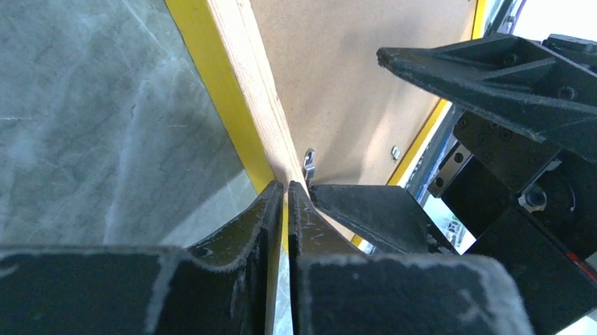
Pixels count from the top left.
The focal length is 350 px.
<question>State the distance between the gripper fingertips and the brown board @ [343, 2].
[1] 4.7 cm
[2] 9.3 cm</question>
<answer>[2]</answer>
